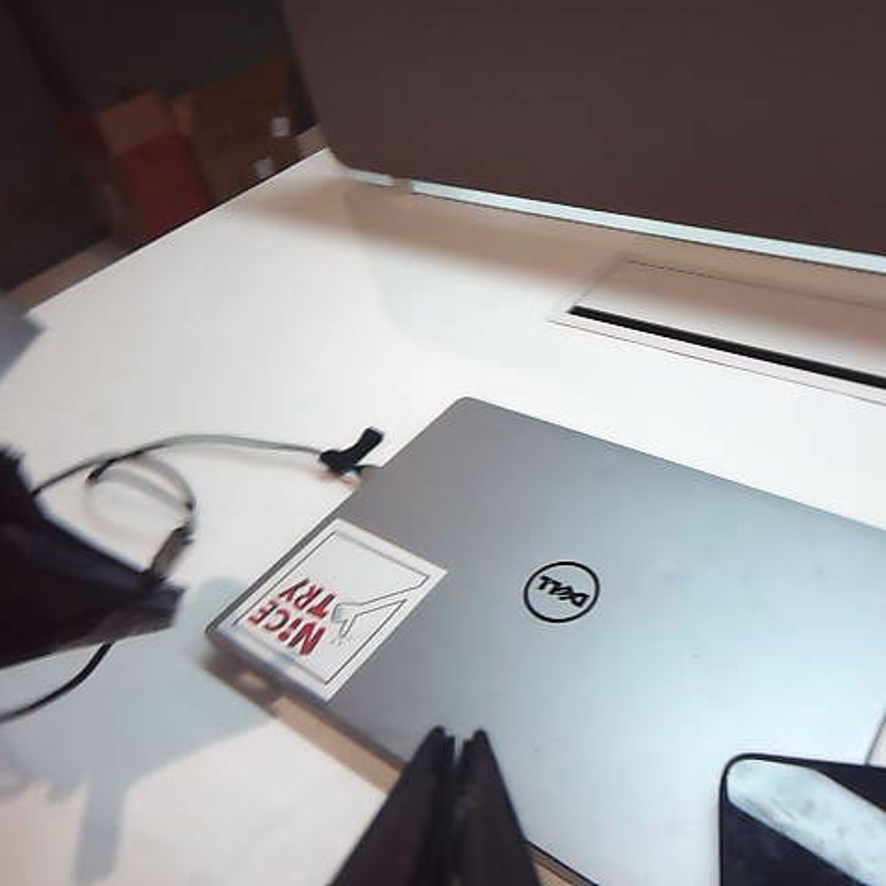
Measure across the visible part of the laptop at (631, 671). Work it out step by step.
Physical size ≈ 32.1 cm
Opposite edges: (282, 560), (870, 748)
Size in pixels = √((870 - 282)² + (748 - 560)²) = 617 px
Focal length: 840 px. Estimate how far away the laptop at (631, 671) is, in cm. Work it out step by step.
Distance = focal length × physical size / size in pixels = 840 × 32.1 / 617 = 43.7 cm
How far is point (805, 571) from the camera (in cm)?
42.6
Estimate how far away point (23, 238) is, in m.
2.884
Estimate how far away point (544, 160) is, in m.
0.770
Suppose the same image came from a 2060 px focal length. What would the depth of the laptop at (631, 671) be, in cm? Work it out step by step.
Distance = focal length × physical size / size in pixels = 2060 × 32.1 / 617 = 107.2 cm
